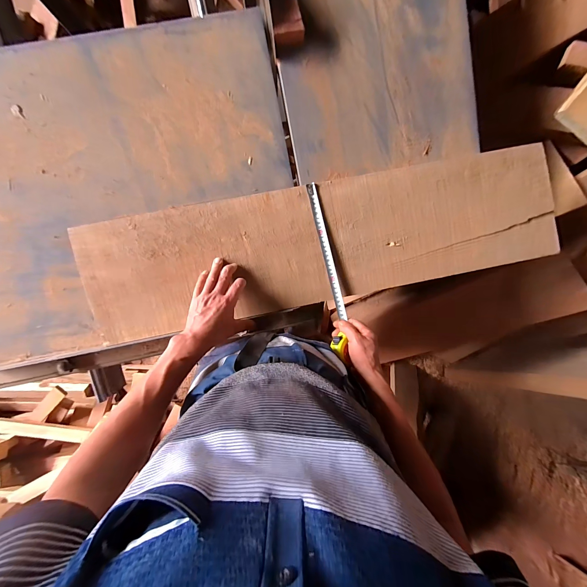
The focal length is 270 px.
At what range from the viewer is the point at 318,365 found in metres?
0.419

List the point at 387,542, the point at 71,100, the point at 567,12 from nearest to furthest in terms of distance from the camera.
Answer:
the point at 387,542, the point at 71,100, the point at 567,12

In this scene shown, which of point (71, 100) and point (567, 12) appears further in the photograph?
point (567, 12)

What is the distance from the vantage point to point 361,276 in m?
0.575

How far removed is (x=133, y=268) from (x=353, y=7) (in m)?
0.673

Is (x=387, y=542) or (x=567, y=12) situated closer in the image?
(x=387, y=542)

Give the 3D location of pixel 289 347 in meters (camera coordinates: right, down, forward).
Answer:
(-0.007, 0.089, 0.444)

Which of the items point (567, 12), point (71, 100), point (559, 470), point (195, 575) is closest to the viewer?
point (195, 575)

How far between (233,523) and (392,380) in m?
1.200

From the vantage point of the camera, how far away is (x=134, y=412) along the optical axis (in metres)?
0.363

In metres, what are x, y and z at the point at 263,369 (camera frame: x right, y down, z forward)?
(-0.039, 0.100, 0.353)

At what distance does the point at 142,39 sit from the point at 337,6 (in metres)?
0.380

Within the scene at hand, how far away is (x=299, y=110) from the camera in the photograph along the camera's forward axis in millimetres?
554

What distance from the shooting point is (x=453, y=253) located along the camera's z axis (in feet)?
1.915

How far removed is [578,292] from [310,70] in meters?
0.906

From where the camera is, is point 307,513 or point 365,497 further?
point 365,497

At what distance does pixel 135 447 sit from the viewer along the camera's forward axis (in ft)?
1.141

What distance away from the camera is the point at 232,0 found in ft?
3.614

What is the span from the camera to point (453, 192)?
568 mm

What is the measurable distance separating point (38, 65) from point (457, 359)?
1.672 meters

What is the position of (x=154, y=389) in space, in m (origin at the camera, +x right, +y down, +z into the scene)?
(-0.200, 0.139, 0.388)

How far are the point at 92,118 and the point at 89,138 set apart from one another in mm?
40

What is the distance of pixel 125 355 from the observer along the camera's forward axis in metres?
0.581
